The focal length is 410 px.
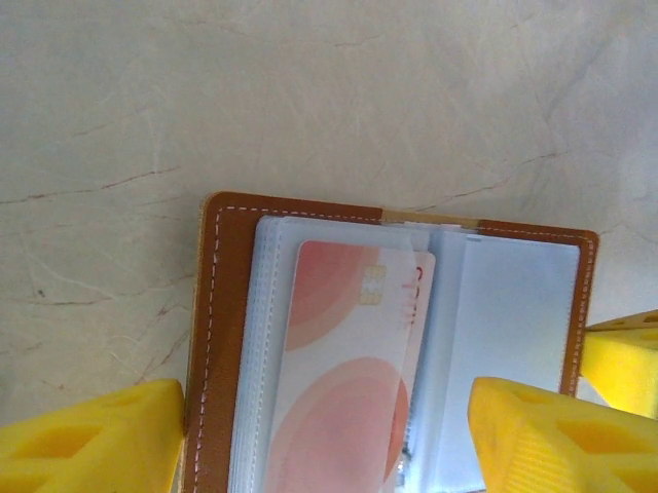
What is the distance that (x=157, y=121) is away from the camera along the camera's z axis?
0.091 meters

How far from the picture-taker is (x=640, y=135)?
222 millimetres

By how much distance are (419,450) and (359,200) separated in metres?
0.089

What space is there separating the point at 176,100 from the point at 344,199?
5.3 cm

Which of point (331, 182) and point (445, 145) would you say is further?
point (445, 145)

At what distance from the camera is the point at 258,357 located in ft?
0.327

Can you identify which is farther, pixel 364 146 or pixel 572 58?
pixel 572 58

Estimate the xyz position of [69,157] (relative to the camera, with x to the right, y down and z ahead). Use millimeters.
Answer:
(-52, -19, 83)

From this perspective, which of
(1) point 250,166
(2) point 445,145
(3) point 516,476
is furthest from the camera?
(2) point 445,145

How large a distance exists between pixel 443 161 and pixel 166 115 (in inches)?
3.64

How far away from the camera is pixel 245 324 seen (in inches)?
3.91

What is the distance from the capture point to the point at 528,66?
0.528ft

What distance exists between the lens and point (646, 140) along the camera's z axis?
0.227m

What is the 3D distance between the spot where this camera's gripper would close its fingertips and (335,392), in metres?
0.022

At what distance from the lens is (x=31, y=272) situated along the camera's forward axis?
0.267 feet

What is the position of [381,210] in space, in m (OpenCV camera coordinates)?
(0.018, -0.012, 0.126)

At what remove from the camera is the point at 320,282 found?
0.105m

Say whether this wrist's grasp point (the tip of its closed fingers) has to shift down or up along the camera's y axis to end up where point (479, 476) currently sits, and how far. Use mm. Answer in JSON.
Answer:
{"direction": "down", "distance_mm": 56}

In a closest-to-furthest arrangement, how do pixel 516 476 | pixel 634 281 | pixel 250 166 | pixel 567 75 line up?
pixel 516 476
pixel 250 166
pixel 567 75
pixel 634 281

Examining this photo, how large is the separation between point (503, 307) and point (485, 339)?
0.013 metres

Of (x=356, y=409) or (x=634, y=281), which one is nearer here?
(x=356, y=409)

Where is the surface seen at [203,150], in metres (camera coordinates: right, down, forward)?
(-0.029, -0.023, 0.097)

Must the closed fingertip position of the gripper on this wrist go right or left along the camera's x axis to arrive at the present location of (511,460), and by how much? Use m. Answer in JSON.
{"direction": "right", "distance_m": 0.034}

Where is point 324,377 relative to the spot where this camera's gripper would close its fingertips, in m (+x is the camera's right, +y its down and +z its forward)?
(0.000, 0.001, 0.018)

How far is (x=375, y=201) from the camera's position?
12.7cm

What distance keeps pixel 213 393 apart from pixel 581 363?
0.494ft

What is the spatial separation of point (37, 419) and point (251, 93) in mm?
83
